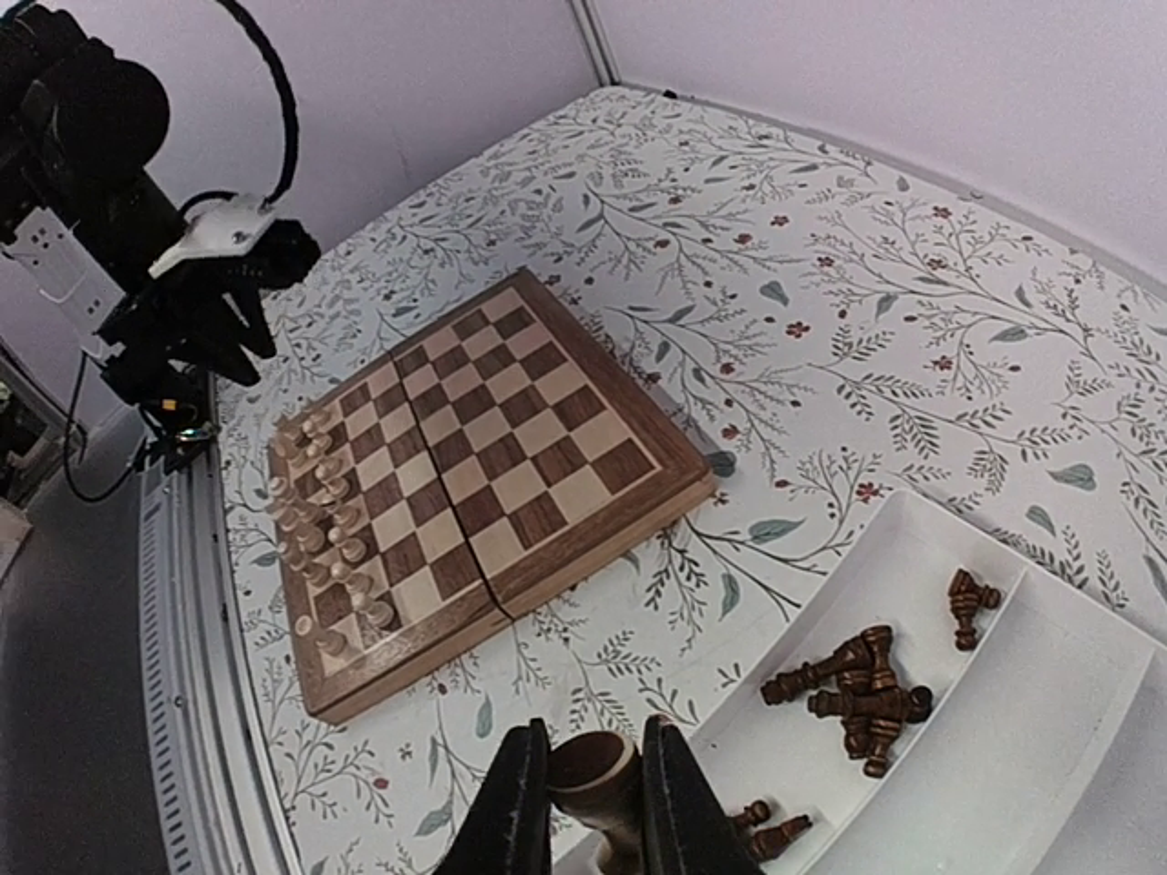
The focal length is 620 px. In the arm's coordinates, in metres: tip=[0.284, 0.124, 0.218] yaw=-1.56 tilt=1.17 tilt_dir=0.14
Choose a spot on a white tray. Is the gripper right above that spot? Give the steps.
White tray: pixel (1034, 770)
Spot straight below the gripper: (730, 822)
Error right in the image ≈ 0.146 m
Error up in the image ≈ -0.009 m (measured parallel to the ground, though from here the point appears above the landing spot)
Image right, in the arm's axes = (cos(yaw), sin(yaw)) = (cos(-1.56), sin(-1.56)) = (0.011, -1.000)
Image up, in the arm's axes = (-sin(yaw), cos(yaw)) = (1.000, 0.011)
Move = error right × image right + error up × image up = 0.146 × (0.011, -1.000) + (-0.009) × (1.000, 0.011) = (-0.007, -0.146) m
New position = tip + move = (0.284, 0.124) + (-0.007, -0.146) = (0.277, -0.022) m
Distance to move = √((-0.007)² + (-0.146)²) = 0.146 m
Lined up (within 0.02 m)? 0.146 ≥ 0.02, so no
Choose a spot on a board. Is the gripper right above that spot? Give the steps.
Board: pixel (504, 463)
Spot straight below the gripper: (730, 822)
Error right in the image ≈ -0.115 m
Error up in the image ≈ 0.225 m
Image right, in the arm's axes = (cos(yaw), sin(yaw)) = (cos(-1.56), sin(-1.56)) = (0.011, -1.000)
Image up, in the arm's axes = (-sin(yaw), cos(yaw)) = (1.000, 0.011)
Move = error right × image right + error up × image up = -0.115 × (0.011, -1.000) + 0.225 × (1.000, 0.011) = (0.224, 0.117) m
New position = tip + move = (0.284, 0.124) + (0.224, 0.117) = (0.508, 0.241) m
Distance to move = √(0.224² + 0.117²) = 0.253 m
Lined up (within 0.02 m)? 0.253 ≥ 0.02, so no
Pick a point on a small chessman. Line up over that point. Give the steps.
Small chessman: pixel (970, 597)
Spot straight below the gripper: (730, 822)
Error right in the image ≈ 0.134 m
Error up in the image ≈ 0.084 m
Image right, in the arm's axes = (cos(yaw), sin(yaw)) = (cos(-1.56), sin(-1.56)) = (0.011, -1.000)
Image up, in the arm's axes = (-sin(yaw), cos(yaw)) = (1.000, 0.011)
Move = error right × image right + error up × image up = 0.134 × (0.011, -1.000) + 0.084 × (1.000, 0.011) = (0.085, -0.133) m
New position = tip + move = (0.284, 0.124) + (0.085, -0.133) = (0.369, -0.009) m
Distance to move = √(0.085² + (-0.133)²) = 0.158 m
Lined up before the move (within 0.02 m)? 0.158 ≥ 0.02, so no
